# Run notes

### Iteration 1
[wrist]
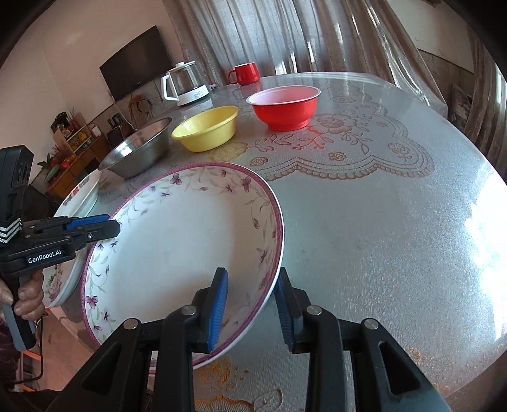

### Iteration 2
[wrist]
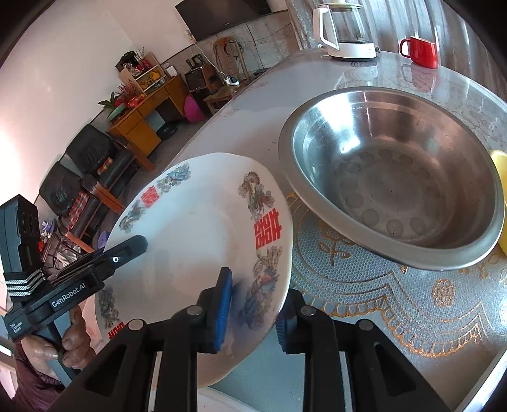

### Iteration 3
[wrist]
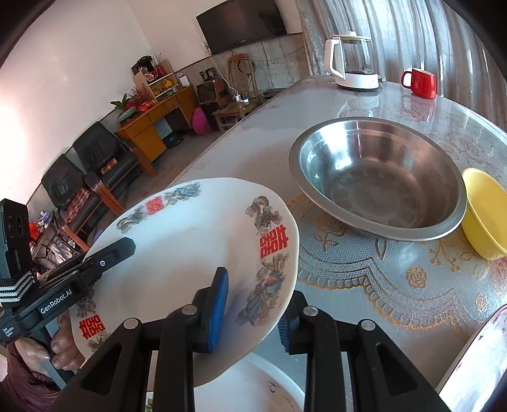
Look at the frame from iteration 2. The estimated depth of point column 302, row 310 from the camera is 8 cm.

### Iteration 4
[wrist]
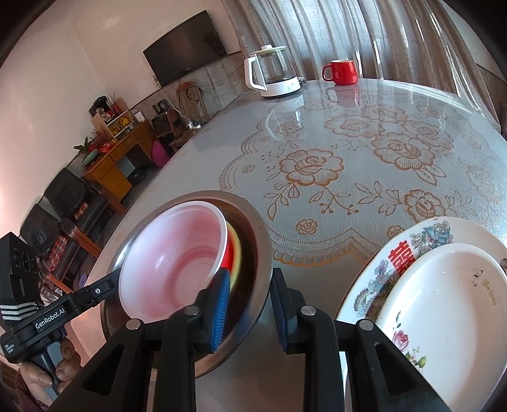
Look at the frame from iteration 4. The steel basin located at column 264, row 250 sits 12 cm from the camera.
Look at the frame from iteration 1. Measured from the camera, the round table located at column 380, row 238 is 13 cm away.
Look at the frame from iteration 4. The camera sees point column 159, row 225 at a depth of 18 cm.
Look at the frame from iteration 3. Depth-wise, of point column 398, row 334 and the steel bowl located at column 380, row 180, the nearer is point column 398, row 334.
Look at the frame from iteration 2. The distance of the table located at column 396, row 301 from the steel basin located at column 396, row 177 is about 10 cm.
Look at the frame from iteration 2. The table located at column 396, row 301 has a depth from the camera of 9 cm.
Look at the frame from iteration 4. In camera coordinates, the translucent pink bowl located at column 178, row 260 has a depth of 18 cm.
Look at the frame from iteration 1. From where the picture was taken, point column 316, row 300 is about 11 cm away.
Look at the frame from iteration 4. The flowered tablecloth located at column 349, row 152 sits 24 cm from the camera.
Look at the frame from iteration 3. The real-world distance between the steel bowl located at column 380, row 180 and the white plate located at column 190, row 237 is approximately 21 cm.
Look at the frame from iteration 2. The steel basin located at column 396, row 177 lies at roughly 13 cm from the camera.
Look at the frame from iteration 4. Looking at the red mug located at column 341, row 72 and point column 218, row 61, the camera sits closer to the red mug located at column 341, row 72.
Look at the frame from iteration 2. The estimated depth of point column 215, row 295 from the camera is 9 cm.
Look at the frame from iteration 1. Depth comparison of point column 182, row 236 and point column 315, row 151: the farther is point column 315, row 151.
